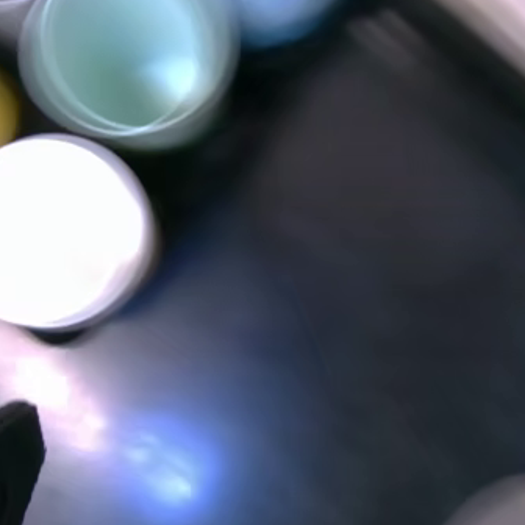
For alignment with the cup @ (49, 239), what lateral step should the arm take? Reply in plain English.
Centering the tool tip on the cup @ (49, 239) calls for a sideways translation of 9.8 cm to the left.
How far ahead along the tool axis is the cup @ (49, 239) from the TCP? Reply in plain English.
The fingertips would come level with the cup @ (49, 239) after a forward move of 11.3 cm.
